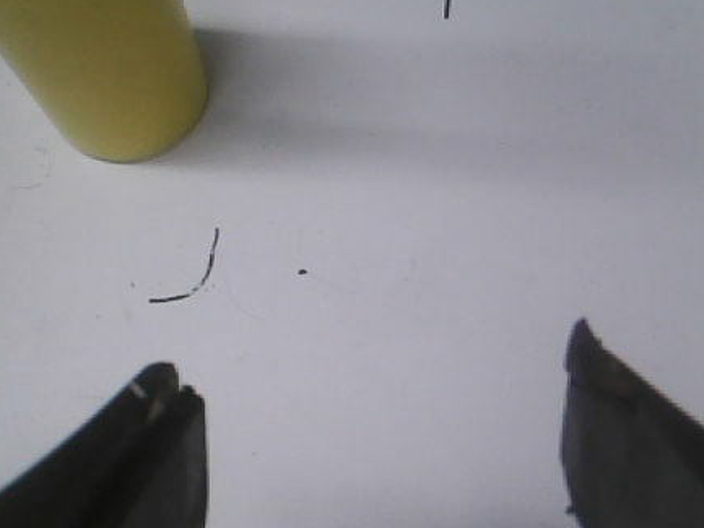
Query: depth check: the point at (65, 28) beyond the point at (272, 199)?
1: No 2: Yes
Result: 1
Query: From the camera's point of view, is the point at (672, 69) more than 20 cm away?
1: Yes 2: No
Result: 1
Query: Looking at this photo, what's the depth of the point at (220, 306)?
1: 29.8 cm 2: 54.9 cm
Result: 1
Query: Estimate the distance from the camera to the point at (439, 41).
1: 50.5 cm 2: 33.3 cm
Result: 2
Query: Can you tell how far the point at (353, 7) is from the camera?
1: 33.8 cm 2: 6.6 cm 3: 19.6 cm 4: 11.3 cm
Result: 1
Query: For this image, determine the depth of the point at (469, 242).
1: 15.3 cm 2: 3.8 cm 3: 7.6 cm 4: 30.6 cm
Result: 4
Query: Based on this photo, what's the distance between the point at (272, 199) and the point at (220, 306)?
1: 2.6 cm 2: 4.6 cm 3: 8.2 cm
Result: 2
